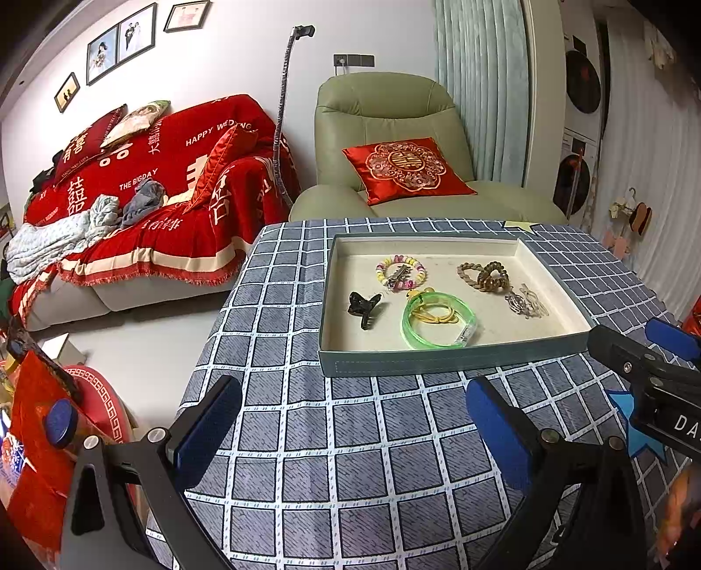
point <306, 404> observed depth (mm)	206
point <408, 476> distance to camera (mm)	156
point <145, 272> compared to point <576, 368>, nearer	point <576, 368>
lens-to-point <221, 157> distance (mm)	813
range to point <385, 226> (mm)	474
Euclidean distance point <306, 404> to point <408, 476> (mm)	98
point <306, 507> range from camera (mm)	141
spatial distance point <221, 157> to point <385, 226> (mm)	755
